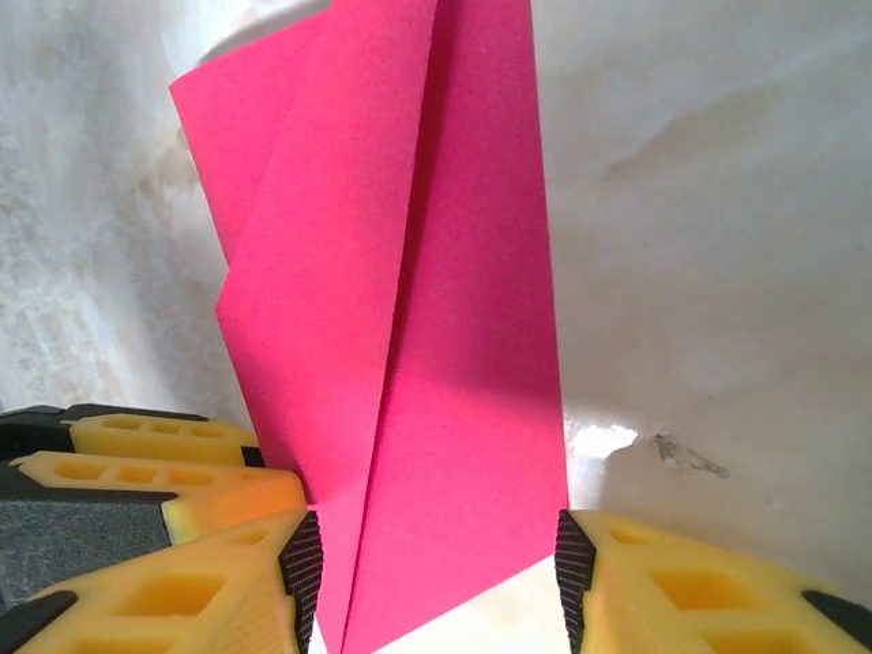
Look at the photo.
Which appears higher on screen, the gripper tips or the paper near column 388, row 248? In the photo, the paper near column 388, row 248 appears higher than the gripper tips.
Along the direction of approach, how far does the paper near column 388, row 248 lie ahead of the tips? The axial distance from the jaws to the paper near column 388, row 248 is 3.4cm.
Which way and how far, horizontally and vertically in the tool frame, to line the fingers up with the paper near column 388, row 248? In the gripper's frame, pointing the fingers straight at the paper near column 388, row 248 calls for a shift of 1.0cm left and 4.1cm up.
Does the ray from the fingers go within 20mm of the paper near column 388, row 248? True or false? false
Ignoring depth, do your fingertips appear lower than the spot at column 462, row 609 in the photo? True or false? False.
